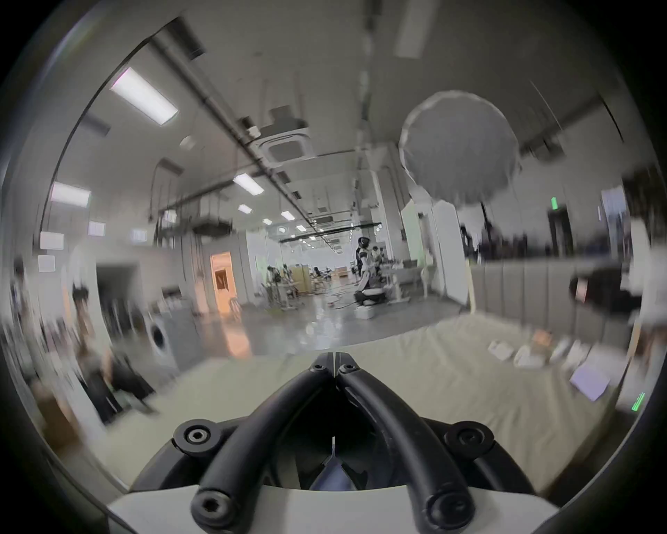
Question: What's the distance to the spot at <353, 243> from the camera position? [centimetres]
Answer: The spot at <353, 243> appears at a camera distance of 815.2 centimetres.

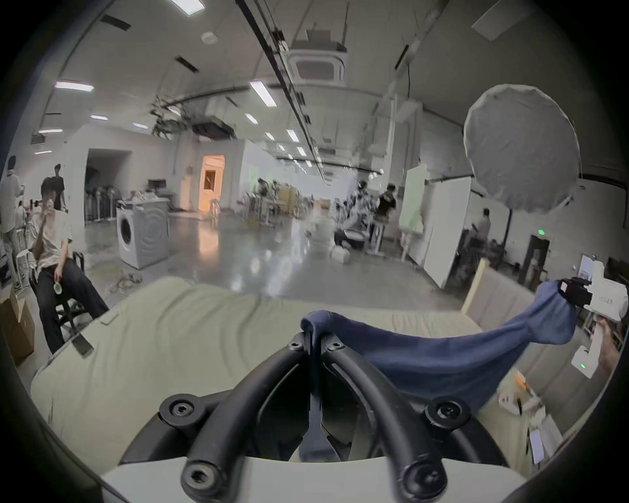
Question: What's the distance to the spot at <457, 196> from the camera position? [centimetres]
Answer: The spot at <457, 196> appears at a camera distance of 209.8 centimetres.

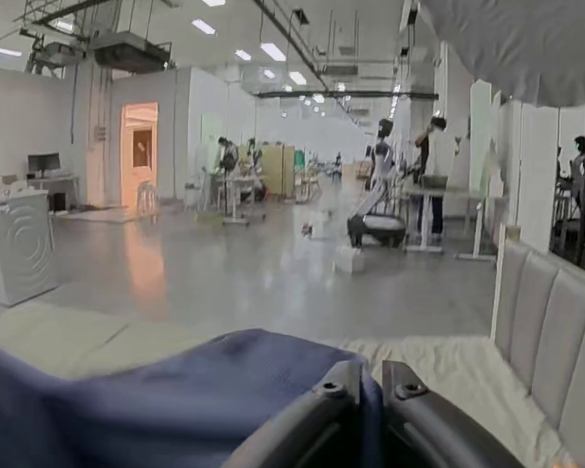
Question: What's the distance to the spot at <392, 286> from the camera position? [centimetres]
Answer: The spot at <392, 286> appears at a camera distance of 284.7 centimetres.

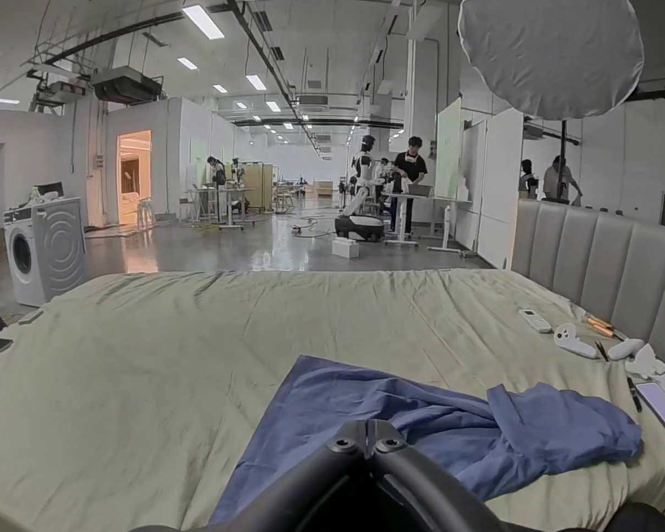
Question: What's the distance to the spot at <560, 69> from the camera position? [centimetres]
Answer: The spot at <560, 69> appears at a camera distance of 93.8 centimetres.

